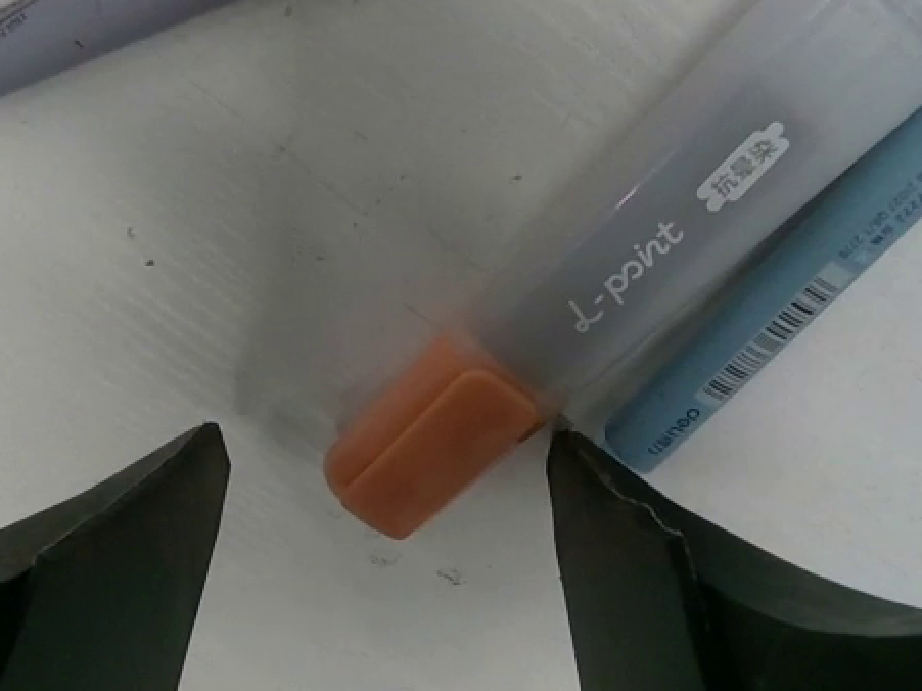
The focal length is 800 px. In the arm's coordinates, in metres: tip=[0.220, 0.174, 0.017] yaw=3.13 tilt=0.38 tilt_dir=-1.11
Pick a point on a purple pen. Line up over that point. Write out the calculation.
Purple pen: pixel (93, 13)
Spot straight below the gripper: (385, 450)
Error right in the picture ≈ -0.040 m
Error up in the picture ≈ 0.076 m
Picture right, in the arm's axes = (cos(yaw), sin(yaw)) = (cos(3.13), sin(3.13)) = (-1.000, 0.012)
Picture up, in the arm's axes = (-sin(yaw), cos(yaw)) = (-0.012, -1.000)
Move = error right · picture right + error up · picture up = -0.040 · (-1.000, 0.012) + 0.076 · (-0.012, -1.000) = (0.039, -0.076) m
Target = tip + move = (0.220, 0.174) + (0.039, -0.076) = (0.259, 0.098) m
Distance to move = √(0.039² + (-0.076)²) = 0.085 m
Lined up to begin with (within 0.02 m)? 0.085 ≥ 0.02, so no
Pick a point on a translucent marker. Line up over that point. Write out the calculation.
Translucent marker: pixel (685, 207)
Spot straight below the gripper: (385, 450)
Error right in the picture ≈ 0.044 m
Error up in the picture ≈ 0.054 m
Picture right, in the arm's axes = (cos(yaw), sin(yaw)) = (cos(3.13), sin(3.13)) = (-1.000, 0.012)
Picture up, in the arm's axes = (-sin(yaw), cos(yaw)) = (-0.012, -1.000)
Move = error right · picture right + error up · picture up = 0.044 · (-1.000, 0.012) + 0.054 · (-0.012, -1.000) = (-0.045, -0.053) m
Target = tip + move = (0.220, 0.174) + (-0.045, -0.053) = (0.175, 0.121) m
Distance to move = √((-0.045)² + (-0.053)²) = 0.070 m
Lined up to begin with (within 0.02 m)? 0.070 ≥ 0.02, so no
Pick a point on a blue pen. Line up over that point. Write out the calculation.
Blue pen: pixel (869, 238)
Spot straight below the gripper: (385, 450)
Error right in the picture ≈ 0.069 m
Error up in the picture ≈ 0.051 m
Picture right, in the arm's axes = (cos(yaw), sin(yaw)) = (cos(3.13), sin(3.13)) = (-1.000, 0.012)
Picture up, in the arm's axes = (-sin(yaw), cos(yaw)) = (-0.012, -1.000)
Move = error right · picture right + error up · picture up = 0.069 · (-1.000, 0.012) + 0.051 · (-0.012, -1.000) = (-0.070, -0.050) m
Target = tip + move = (0.220, 0.174) + (-0.070, -0.050) = (0.150, 0.124) m
Distance to move = √((-0.070)² + (-0.050)²) = 0.086 m
Lined up to begin with (within 0.02 m)? 0.086 ≥ 0.02, so no
